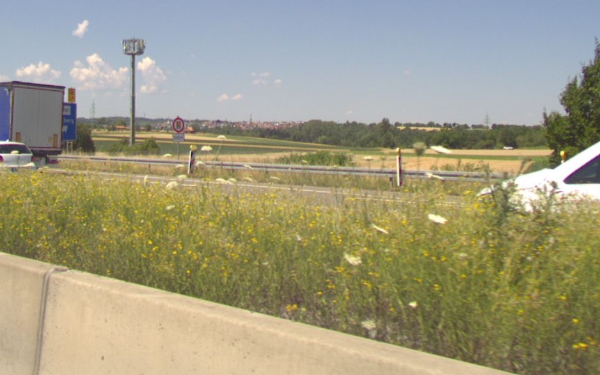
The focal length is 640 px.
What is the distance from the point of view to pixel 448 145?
2.27m

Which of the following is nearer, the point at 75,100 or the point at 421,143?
the point at 421,143

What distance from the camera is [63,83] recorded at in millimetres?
25767

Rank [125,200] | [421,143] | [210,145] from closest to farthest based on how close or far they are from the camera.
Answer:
[421,143]
[210,145]
[125,200]

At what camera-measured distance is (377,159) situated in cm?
423

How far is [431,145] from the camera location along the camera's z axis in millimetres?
2375

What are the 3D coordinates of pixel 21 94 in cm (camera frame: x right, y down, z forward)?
(-1129, -360, 2456)

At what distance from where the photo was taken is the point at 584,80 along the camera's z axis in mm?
22843

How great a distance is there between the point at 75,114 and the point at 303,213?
16.2 m

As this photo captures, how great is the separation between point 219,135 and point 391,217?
9476 millimetres

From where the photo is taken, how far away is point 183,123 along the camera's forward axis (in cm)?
3081

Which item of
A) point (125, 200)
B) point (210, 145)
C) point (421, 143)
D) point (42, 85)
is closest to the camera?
point (421, 143)

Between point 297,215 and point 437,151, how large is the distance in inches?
439

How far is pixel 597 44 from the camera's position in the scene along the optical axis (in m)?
23.1

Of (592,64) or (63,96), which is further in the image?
(63,96)

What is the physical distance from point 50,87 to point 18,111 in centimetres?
160

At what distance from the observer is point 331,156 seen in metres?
29.8

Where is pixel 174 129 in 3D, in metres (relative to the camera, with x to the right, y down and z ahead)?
(-6.18, -2.74, 30.77)

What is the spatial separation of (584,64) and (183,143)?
17.7m

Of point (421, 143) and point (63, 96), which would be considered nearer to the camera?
point (421, 143)

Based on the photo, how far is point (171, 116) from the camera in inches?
1198

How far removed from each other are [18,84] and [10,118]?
145 cm

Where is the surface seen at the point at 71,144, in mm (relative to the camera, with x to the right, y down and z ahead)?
(-9769, -1738, 26224)
